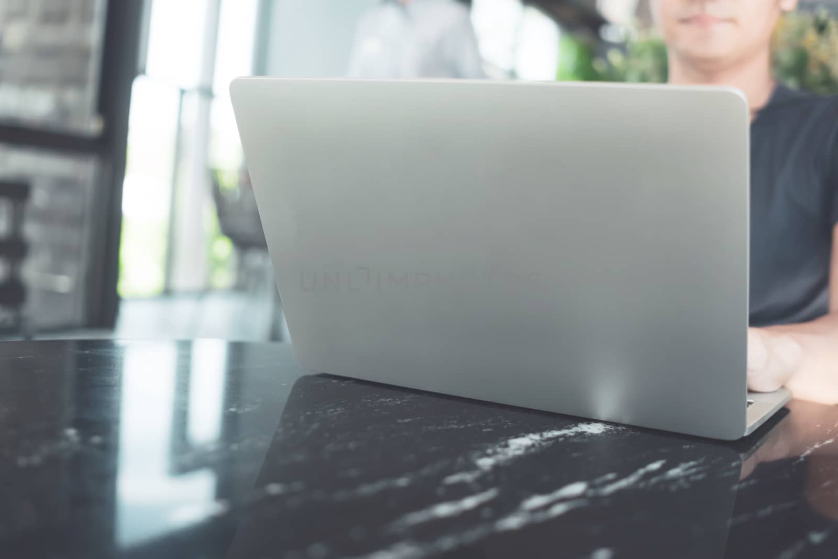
- Tell me how long the silver laptop is, end to end. [cm]
- 33.0 centimetres
- What's the camera depth reading for the silver laptop? [cm]
- 75.6 centimetres
